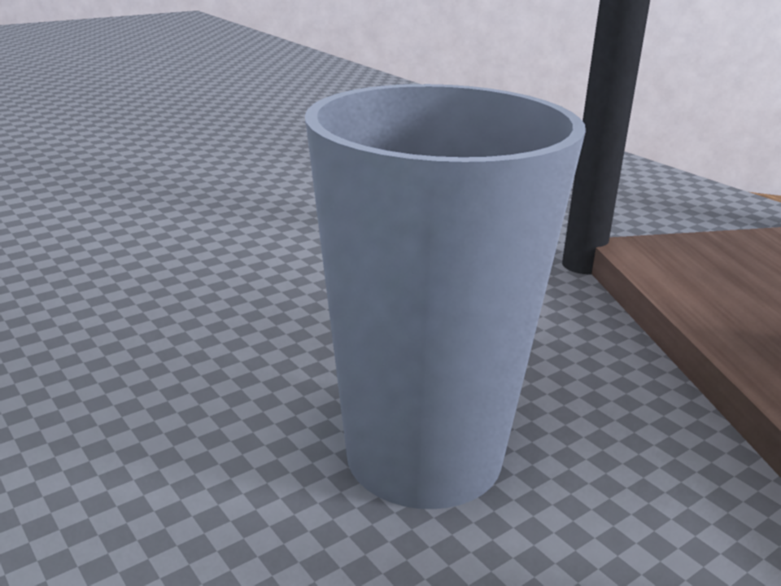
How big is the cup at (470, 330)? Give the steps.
Real size ≈ 12.1 cm
Edge pixels: (440, 85), (490, 488)
Apparent size = sqrt((490 - 440)^2 + (488 - 85)^2) = 406 px
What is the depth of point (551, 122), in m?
0.213
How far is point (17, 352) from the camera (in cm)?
29.9
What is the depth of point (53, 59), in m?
0.748
